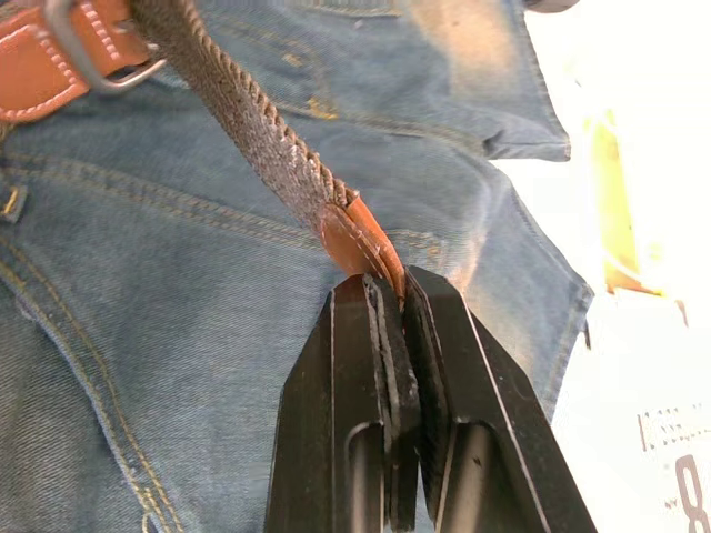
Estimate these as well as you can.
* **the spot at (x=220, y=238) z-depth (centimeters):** 18.9
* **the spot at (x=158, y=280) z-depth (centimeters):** 17.7
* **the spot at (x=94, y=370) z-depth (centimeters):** 15.8
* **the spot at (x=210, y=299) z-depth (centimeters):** 18.3
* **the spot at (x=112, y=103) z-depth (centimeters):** 17.4
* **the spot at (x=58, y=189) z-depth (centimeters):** 16.4
